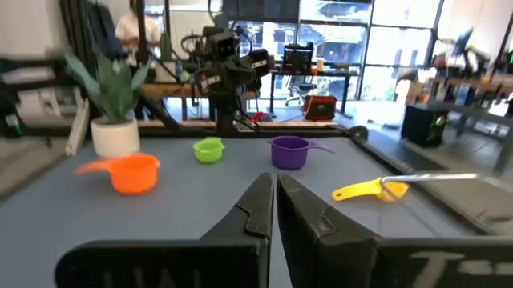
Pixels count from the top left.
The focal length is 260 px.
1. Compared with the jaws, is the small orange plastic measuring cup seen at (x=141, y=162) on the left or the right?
Left
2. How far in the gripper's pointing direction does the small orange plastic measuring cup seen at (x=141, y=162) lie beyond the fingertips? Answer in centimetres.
~33.9 cm
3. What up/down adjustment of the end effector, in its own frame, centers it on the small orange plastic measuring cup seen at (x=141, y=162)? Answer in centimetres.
14.6 cm down
